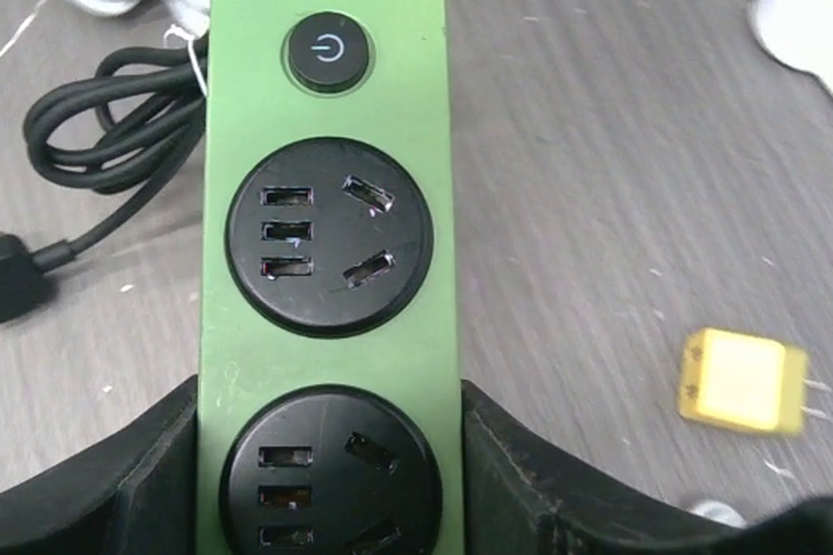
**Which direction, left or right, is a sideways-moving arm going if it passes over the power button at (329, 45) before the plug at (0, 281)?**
left

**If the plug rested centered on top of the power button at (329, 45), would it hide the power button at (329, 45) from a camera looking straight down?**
yes

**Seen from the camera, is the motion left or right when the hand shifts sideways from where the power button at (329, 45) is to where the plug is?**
left

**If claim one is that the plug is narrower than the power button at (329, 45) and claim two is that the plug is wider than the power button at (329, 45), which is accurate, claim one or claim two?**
claim two

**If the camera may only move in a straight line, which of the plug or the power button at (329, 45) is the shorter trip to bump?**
the power button

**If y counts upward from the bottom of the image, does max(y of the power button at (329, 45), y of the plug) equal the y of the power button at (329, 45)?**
yes

